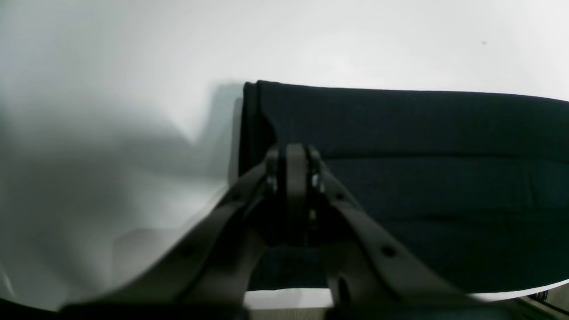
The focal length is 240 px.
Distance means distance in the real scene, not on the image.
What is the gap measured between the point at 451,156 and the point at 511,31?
129 millimetres

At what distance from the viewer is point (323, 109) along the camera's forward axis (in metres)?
0.19

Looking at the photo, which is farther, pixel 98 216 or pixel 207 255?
pixel 98 216

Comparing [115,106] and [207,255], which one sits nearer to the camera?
[207,255]

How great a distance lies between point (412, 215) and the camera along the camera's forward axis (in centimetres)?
19.6

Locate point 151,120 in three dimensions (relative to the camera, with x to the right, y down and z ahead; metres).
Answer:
(-0.116, -0.035, 0.202)

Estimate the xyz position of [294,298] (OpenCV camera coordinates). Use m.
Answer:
(0.004, 0.113, 0.201)

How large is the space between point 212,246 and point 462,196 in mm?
214

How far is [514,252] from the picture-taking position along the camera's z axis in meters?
0.20

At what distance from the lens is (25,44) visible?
198mm

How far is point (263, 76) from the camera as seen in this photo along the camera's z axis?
0.672ft

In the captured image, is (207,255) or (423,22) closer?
(207,255)

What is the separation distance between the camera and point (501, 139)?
0.684 feet

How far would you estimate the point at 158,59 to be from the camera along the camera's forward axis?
7.95 inches

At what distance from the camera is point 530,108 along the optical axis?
0.714ft

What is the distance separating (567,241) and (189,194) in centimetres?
32.7

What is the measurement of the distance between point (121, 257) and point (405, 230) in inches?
9.38

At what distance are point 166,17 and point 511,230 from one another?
34.2 centimetres

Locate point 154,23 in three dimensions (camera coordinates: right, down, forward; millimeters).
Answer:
(-114, -117, 201)

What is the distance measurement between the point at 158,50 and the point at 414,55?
21.9cm

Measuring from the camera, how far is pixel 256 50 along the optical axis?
0.670 feet
